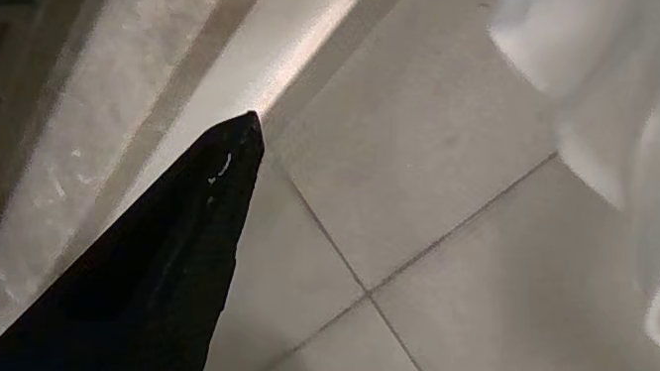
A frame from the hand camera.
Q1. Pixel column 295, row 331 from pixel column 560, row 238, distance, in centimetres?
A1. 43.4 centimetres

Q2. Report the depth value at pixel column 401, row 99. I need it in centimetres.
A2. 71.3 centimetres

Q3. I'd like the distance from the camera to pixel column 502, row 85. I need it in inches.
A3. 25.0 inches

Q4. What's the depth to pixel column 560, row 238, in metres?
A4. 0.640 metres

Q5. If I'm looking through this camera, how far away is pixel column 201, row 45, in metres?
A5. 0.510 metres

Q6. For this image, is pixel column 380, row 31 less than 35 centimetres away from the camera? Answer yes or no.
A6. No

